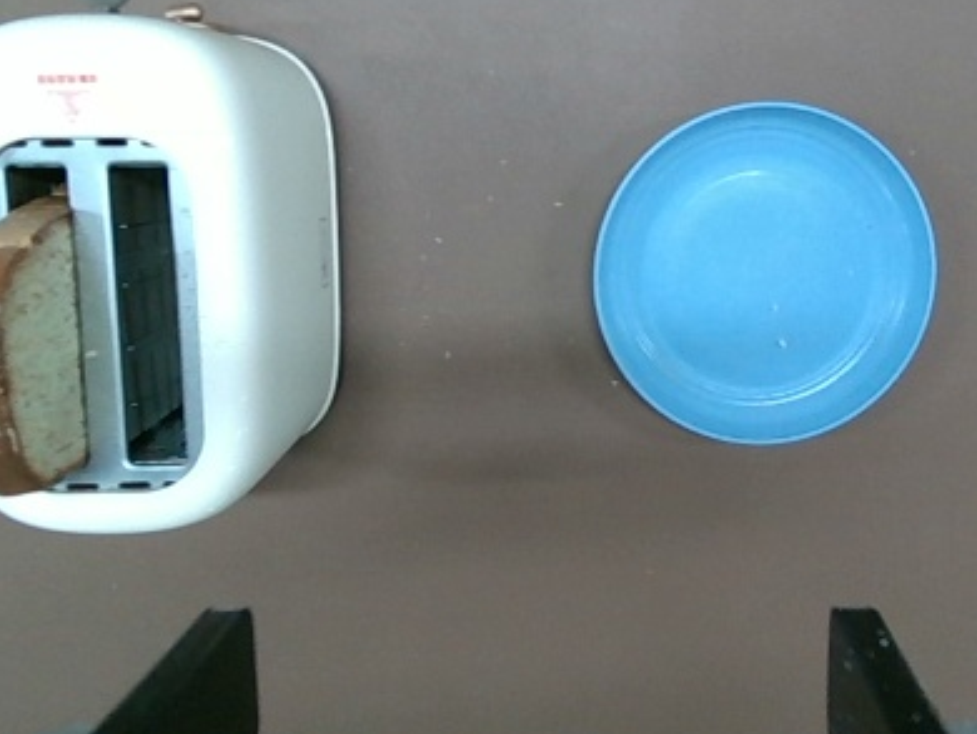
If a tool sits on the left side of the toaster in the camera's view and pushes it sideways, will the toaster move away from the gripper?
no
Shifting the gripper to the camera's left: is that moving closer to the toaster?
yes
